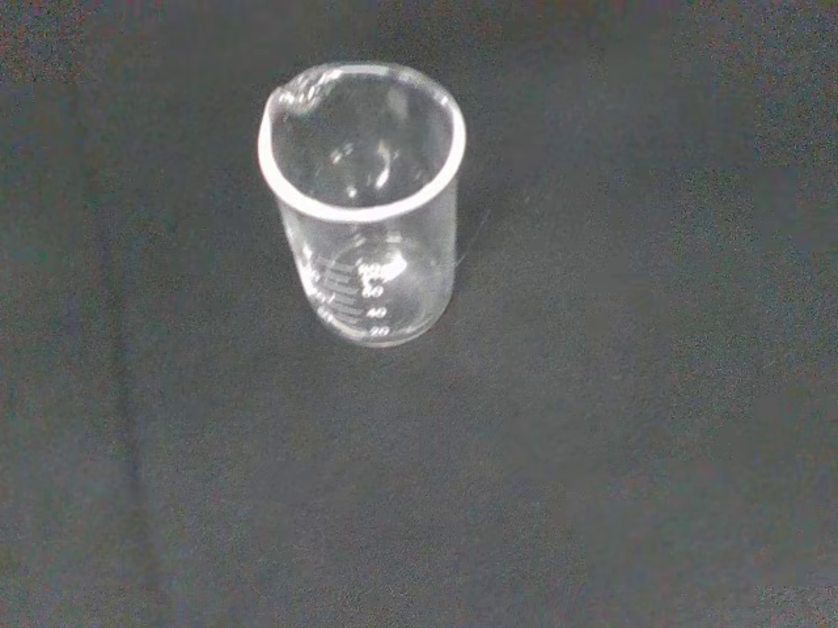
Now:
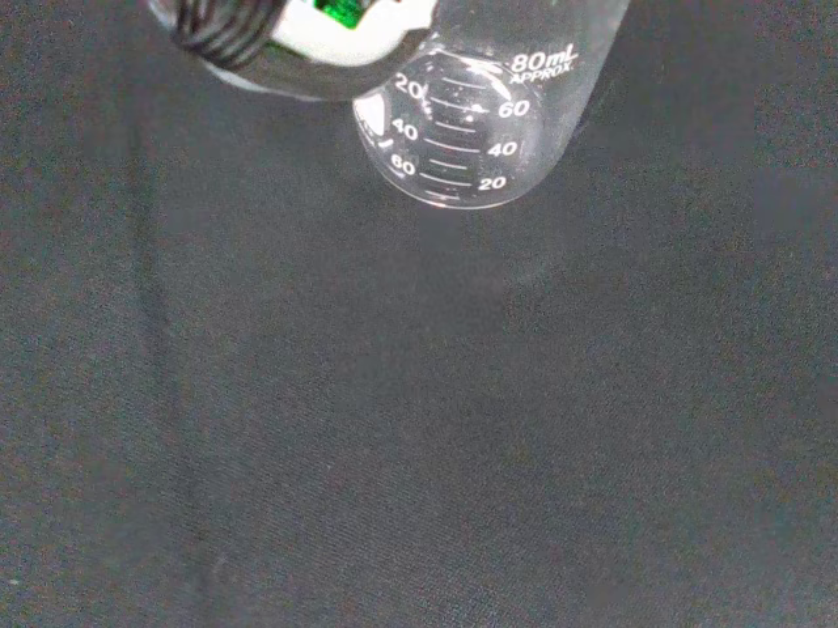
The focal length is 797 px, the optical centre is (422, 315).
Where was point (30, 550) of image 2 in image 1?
out of view
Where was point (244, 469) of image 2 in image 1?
[199, 570]
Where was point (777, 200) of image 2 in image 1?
[638, 286]
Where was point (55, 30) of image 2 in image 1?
[64, 270]
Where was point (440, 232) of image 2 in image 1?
[347, 363]
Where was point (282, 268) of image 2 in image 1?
[225, 412]
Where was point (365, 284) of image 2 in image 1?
[289, 414]
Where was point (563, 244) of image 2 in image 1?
[449, 354]
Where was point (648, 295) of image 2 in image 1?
[525, 384]
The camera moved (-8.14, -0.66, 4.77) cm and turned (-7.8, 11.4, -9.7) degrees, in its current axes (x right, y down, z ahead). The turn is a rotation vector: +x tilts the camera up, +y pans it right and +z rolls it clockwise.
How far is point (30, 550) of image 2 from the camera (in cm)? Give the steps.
Match in image 1: out of view, so can't triangulate
Depth ≈ 16.4 cm
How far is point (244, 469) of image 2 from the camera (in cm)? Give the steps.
Match in image 1: (199, 570)
Lens distortion: small
Corrected for the turn = (199, 570) rotated by (7.8, -11.4, 9.7) degrees = (-8, 414)
Shift in x = -8 - 244 = -252 px
Pixels from centre = -8 - 422 = -430 px
Depth = (focal length * move right - pixels from centre * move ahead) / shift = (797 * (-8.14) - (-430) * 4.77) / (-252) = (-6487.58 - (-2051.1)) / (-252) = -4436.48 / (-252) = 17.6 cm
